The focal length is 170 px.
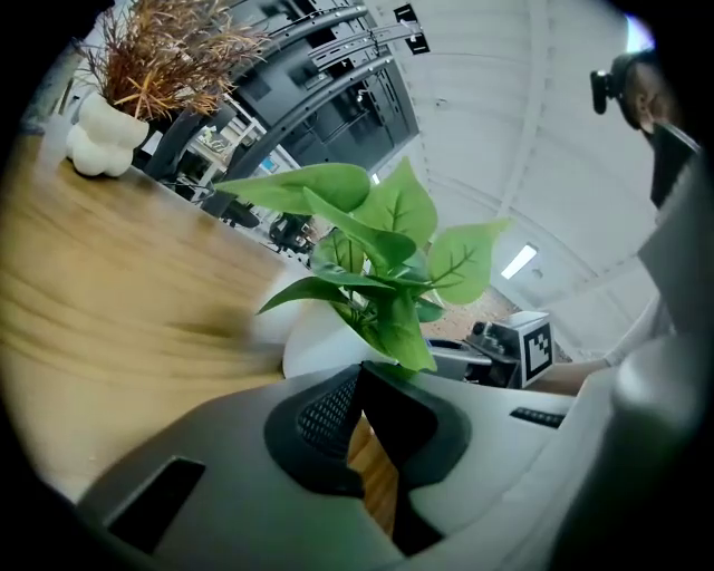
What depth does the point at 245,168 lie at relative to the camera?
1.143ft

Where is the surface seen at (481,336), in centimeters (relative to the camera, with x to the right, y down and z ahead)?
(15.4, 6.6, 18.0)

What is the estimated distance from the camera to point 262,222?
2.499m

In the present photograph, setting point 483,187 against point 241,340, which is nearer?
point 241,340

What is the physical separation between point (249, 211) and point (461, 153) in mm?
2810

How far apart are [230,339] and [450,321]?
370.7 centimetres

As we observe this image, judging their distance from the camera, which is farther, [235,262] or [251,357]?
[235,262]

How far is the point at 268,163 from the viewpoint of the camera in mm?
2078

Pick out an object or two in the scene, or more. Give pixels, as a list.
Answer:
- white flower pot (312,335)

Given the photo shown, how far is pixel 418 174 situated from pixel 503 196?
1.389m

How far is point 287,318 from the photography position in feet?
0.706

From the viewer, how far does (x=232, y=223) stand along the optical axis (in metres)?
1.489

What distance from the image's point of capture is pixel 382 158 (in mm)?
714

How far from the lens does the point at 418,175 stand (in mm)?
2497

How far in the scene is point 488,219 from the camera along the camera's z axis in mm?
2281

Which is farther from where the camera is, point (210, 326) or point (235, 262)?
point (235, 262)

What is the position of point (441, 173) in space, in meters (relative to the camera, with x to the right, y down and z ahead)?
(1.336, -1.796, 2.285)

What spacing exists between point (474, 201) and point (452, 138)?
1.048 m
